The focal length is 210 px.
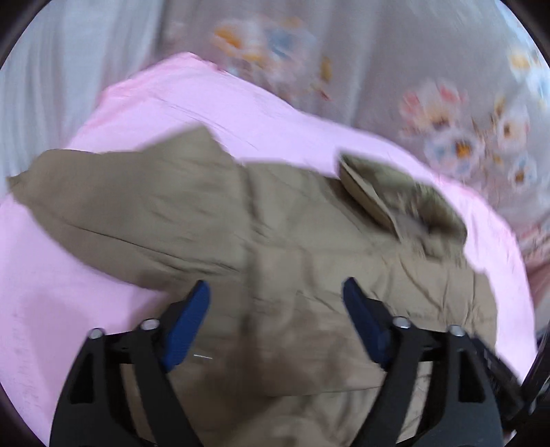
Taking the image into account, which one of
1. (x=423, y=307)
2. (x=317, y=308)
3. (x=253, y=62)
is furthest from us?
(x=253, y=62)

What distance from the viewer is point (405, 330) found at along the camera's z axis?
0.201 ft

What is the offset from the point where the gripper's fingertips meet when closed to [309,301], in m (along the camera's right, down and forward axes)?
(0.029, 0.028, 0.032)

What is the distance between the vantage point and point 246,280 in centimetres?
16.0

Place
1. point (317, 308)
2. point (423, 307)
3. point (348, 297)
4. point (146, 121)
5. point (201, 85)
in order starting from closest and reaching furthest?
point (348, 297) → point (317, 308) → point (423, 307) → point (146, 121) → point (201, 85)

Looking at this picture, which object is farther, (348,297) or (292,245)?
(292,245)

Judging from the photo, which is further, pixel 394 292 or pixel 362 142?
pixel 362 142

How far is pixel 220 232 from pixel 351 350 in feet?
0.481

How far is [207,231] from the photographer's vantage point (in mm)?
175

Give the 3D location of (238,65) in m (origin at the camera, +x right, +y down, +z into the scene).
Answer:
(-0.099, -0.436, 0.456)

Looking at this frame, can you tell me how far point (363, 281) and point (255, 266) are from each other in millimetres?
108

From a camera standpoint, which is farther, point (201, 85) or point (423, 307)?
point (201, 85)

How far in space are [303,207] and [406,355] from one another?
20.2 cm

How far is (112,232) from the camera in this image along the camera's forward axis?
143mm

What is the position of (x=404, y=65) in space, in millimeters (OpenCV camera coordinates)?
(309, -378, 325)

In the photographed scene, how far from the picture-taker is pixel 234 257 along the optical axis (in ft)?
0.560

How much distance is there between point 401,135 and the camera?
0.478m

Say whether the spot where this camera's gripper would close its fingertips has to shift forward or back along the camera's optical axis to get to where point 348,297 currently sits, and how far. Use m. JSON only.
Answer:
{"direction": "back", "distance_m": 0.032}

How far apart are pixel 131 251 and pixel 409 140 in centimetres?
65.6

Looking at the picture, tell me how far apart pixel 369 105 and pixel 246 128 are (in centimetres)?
35.1

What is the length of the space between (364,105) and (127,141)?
53.1 cm

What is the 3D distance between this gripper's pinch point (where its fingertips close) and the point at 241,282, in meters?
0.039

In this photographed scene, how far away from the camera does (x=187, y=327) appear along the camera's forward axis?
0.076 metres

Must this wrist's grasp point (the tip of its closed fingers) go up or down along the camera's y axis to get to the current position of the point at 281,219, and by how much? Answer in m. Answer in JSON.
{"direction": "up", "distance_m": 0.040}

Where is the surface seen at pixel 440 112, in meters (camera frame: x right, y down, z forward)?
(0.442, -0.298, 0.371)

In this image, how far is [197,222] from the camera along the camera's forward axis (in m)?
0.175

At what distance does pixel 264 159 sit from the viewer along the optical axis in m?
0.286
